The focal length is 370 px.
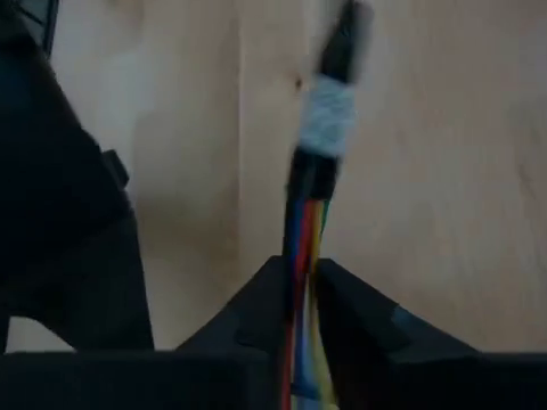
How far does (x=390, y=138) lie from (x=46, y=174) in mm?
142

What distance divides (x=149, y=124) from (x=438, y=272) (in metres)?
0.195

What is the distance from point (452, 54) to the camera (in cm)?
16.4

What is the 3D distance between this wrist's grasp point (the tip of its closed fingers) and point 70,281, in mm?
86

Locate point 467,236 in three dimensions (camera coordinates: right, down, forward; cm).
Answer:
(7.6, 1.2, 14.7)

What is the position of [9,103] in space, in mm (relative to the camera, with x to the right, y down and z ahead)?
(-48, -19, 67)

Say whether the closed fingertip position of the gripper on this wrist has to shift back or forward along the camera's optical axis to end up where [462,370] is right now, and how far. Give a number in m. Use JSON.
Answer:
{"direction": "back", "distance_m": 0.071}

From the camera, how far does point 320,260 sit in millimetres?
102

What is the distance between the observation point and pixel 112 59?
0.927 ft

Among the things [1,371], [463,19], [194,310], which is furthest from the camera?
[194,310]

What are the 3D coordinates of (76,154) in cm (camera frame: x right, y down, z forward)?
(-3.7, -1.0, 7.0)

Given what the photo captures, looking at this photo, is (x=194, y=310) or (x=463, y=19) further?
(x=194, y=310)

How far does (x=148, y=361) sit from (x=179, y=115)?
217 millimetres

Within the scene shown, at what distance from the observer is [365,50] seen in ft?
0.604

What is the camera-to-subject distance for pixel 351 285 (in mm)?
84

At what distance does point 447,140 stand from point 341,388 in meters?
0.118

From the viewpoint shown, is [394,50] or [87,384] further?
[394,50]

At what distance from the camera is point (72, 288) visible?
0.133 metres

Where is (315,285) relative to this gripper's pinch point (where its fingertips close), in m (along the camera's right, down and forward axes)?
(0.003, 0.003, -0.006)

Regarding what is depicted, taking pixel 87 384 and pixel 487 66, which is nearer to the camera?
pixel 87 384

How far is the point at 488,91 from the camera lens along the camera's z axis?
15.4cm

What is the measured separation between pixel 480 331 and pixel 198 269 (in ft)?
0.445

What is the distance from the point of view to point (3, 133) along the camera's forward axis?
64 mm

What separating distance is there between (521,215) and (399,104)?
0.069 metres

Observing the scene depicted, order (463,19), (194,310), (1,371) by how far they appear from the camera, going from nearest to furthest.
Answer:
(1,371), (463,19), (194,310)

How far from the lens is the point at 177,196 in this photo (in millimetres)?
222

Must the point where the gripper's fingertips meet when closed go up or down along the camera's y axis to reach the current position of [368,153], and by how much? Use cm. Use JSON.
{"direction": "up", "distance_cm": 4.3}
